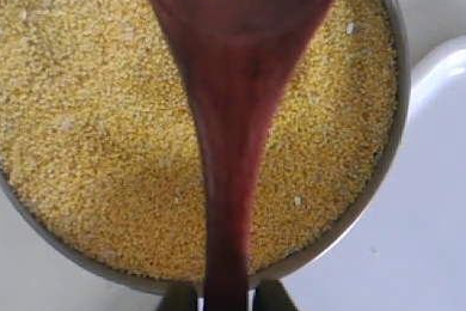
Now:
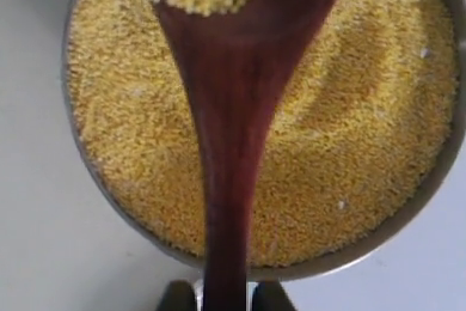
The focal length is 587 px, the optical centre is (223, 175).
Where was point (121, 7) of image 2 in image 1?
[29, 43]
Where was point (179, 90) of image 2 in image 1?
[108, 113]
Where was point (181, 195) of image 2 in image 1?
[130, 220]
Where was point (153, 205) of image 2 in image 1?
[101, 235]
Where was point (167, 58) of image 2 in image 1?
[86, 84]
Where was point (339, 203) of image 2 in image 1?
[295, 199]
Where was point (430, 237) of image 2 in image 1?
[420, 214]
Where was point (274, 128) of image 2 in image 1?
hidden
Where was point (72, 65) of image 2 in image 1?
out of view
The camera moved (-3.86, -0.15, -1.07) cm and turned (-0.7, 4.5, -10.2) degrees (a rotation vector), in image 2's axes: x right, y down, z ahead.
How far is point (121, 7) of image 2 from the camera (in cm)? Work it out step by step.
Match in image 1: (29, 43)
Lens distortion: small
Corrected for the turn = (29, 43) rotated by (0.7, -4.5, 10.2) degrees = (4, -6)
Disparity in x = 4 - 121 = -117 px
Pixels from centre = 4 - 223 = -219 px
Depth = (focal length · move right - pixels from centre · move ahead) / disparity = (587 · (-3.86) - (-219) · (-1.07)) / (-117) = (-2265.82 - 234.33) / (-117) = -2500.15 / (-117) = 21.4 cm
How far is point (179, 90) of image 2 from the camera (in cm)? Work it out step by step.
Match in image 1: (108, 113)
Lens distortion: small
Corrected for the turn = (108, 113) rotated by (0.7, -4.5, 10.2) degrees = (73, 81)
Disparity in x = 73 - 179 = -106 px
Pixels from centre = 73 - 223 = -150 px
Depth = (focal length · move right - pixels from centre · move ahead) / disparity = (587 · (-3.86) - (-150) · (-1.07)) / (-106) = (-2265.82 - 160.5) / (-106) = -2426.32 / (-106) = 22.9 cm
